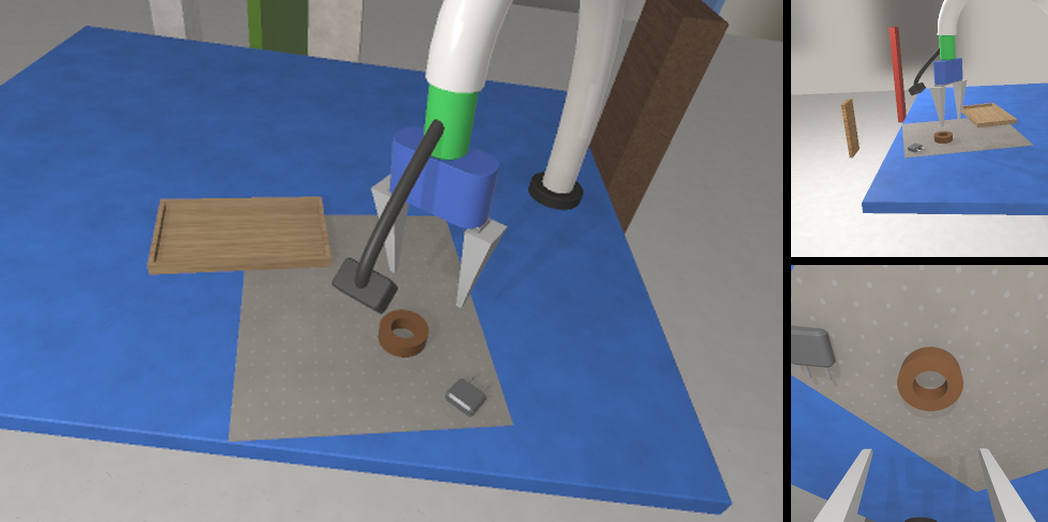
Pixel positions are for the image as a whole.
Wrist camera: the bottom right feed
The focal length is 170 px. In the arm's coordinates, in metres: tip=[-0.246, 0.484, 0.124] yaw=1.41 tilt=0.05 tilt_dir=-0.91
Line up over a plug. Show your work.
Plug: pixel (807, 347)
Where the gripper would land: (928, 401)
Error right in the image ≈ -0.099 m
Error up in the image ≈ 0.065 m
Image right, in the arm's axes = (cos(yaw), sin(yaw)) = (cos(1.41), sin(1.41)) = (0.160, 0.987)
Image up, in the arm's axes = (-sin(yaw), cos(yaw)) = (-0.987, 0.160)
Move = error right * image right + error up * image up = -0.099 * (0.160, 0.987) + 0.065 * (-0.987, 0.160) = (-0.080, -0.087) m
New position = tip + move = (-0.246, 0.484) + (-0.080, -0.087) = (-0.326, 0.397) m
Length of the move = sqrt((-0.080)^2 + (-0.087)^2) = 0.118 m
Lined up before moving (within 0.02 m)? 0.118 >= 0.02, so no
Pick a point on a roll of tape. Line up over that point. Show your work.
Roll of tape: pixel (930, 363)
Where the gripper would land: (928, 401)
Error right in the image ≈ 0.002 m
Error up in the image ≈ 0.056 m
Image right, in the arm's axes = (cos(yaw), sin(yaw)) = (cos(1.41), sin(1.41)) = (0.160, 0.987)
Image up, in the arm's axes = (-sin(yaw), cos(yaw)) = (-0.987, 0.160)
Move = error right * image right + error up * image up = 0.002 * (0.160, 0.987) + 0.056 * (-0.987, 0.160) = (-0.055, 0.011) m
New position = tip + move = (-0.246, 0.484) + (-0.055, 0.011) = (-0.301, 0.495) m
Length of the move = sqrt((-0.055)^2 + 0.011^2) = 0.056 m
Lined up before moving (within 0.02 m)? 0.056 >= 0.02, so no
